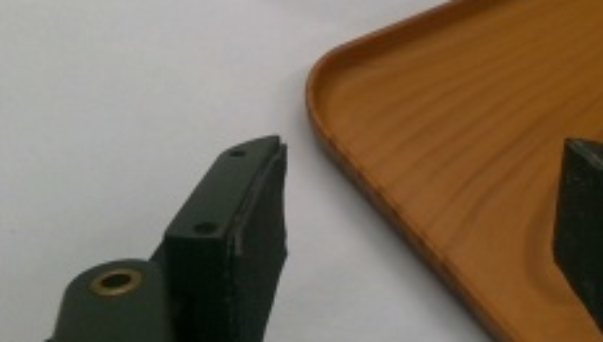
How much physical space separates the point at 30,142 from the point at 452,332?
6.16 inches

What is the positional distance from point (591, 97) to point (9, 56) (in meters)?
0.240

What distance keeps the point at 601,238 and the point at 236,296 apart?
5.7 centimetres

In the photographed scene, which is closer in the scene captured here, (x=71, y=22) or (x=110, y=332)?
(x=110, y=332)

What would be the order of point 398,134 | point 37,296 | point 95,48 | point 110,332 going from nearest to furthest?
point 110,332, point 37,296, point 398,134, point 95,48

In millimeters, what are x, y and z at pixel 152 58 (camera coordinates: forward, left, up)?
(236, 59, 45)

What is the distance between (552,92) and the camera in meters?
0.237

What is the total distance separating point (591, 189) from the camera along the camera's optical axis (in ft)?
0.290

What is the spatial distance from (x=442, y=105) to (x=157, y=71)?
0.375 feet

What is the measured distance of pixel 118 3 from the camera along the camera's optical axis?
256 millimetres

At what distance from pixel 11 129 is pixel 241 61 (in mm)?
87

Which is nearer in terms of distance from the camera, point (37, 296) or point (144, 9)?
point (37, 296)

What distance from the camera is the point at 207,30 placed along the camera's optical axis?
0.250 metres

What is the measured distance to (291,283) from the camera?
17.9cm

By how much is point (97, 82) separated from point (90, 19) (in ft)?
0.125

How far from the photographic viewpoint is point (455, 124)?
22.1cm

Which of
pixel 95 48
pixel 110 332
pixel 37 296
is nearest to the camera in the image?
pixel 110 332

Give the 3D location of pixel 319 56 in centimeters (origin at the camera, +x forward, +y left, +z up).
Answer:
(24.4, -0.8, 4.9)

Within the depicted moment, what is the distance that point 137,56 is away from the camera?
0.236 m

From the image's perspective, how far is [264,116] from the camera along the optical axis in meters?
0.221

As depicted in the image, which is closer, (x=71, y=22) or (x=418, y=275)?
(x=418, y=275)

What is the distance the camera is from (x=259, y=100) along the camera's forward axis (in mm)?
226

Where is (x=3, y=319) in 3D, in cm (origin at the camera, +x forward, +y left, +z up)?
(16.8, 8.3, -4.2)
